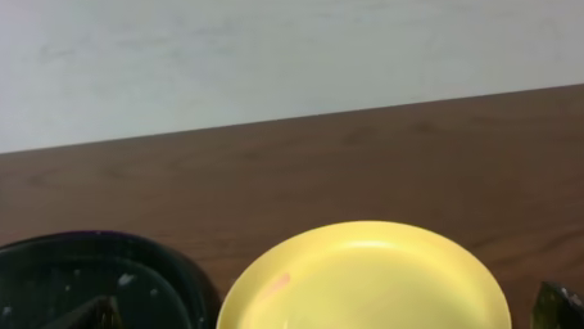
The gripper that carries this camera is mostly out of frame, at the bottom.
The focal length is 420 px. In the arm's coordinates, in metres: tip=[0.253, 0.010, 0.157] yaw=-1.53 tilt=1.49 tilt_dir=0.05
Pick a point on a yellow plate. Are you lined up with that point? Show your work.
Yellow plate: pixel (365, 314)
Spot straight below the gripper: below the picture
Error right in the picture ≈ 0.012 m
Error up in the picture ≈ 0.141 m
Picture right, in the arm's axes = (cos(yaw), sin(yaw)) = (cos(-1.53), sin(-1.53)) = (0.041, -0.999)
Picture up, in the arm's axes = (-sin(yaw), cos(yaw)) = (0.999, 0.041)
Move = error right × picture right + error up × picture up = 0.012 × (0.041, -0.999) + 0.141 × (0.999, 0.041) = (0.141, -0.006) m
Goal = tip + move = (0.253, 0.010) + (0.141, -0.006) = (0.394, 0.004) m
Distance to move = √(0.141² + (-0.006)²) = 0.141 m
Lined up (within 0.02 m)? 0.141 ≥ 0.02, so no
